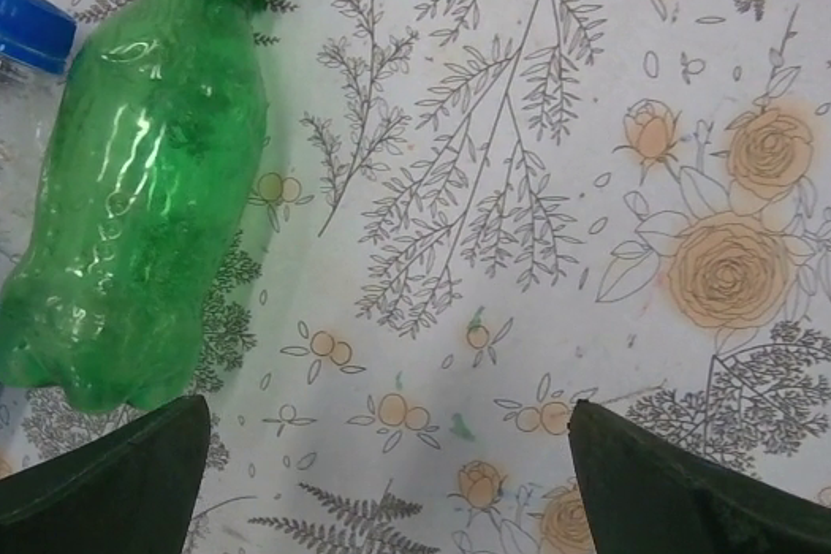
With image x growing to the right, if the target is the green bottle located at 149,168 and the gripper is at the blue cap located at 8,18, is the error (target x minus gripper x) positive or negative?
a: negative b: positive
b

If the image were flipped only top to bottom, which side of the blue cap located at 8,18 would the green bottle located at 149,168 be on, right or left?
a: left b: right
b

